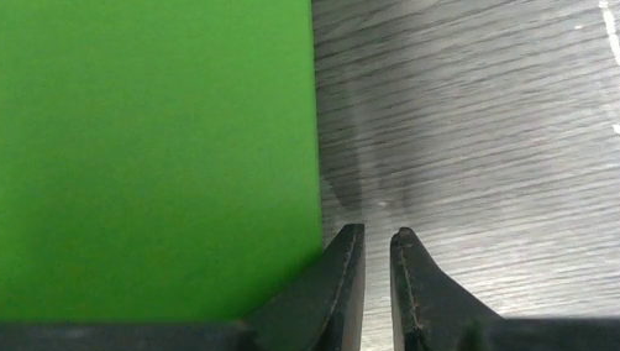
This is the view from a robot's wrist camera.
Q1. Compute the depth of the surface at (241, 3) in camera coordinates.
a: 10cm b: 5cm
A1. a

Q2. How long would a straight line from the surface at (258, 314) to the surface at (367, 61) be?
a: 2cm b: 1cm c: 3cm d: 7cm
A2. d

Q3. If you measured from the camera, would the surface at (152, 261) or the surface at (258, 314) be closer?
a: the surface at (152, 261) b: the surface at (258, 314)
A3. b

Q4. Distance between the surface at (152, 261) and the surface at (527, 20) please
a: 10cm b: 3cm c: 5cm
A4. a

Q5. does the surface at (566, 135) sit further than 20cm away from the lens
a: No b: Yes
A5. a

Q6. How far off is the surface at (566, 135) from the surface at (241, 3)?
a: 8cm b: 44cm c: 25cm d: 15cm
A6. a

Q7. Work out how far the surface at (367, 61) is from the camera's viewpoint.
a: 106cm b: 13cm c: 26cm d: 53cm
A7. b

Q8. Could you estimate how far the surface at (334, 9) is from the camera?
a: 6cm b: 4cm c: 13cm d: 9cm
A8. c

